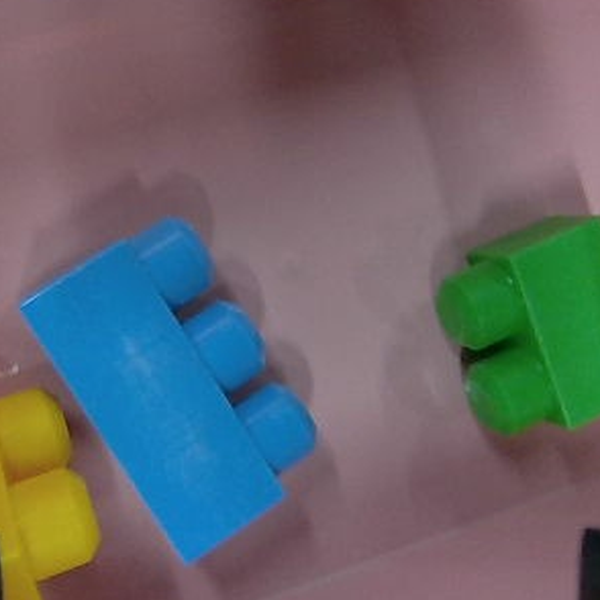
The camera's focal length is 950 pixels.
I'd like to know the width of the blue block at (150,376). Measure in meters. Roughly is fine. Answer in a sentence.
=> The blue block at (150,376) has a width of 0.06 meters.
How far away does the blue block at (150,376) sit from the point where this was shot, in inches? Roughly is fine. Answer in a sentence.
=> The blue block at (150,376) lies at roughly 11 inches from the camera.
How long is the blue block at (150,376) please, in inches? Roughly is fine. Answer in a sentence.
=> Taking its longest dimension, the blue block at (150,376) measures about 4 inches.
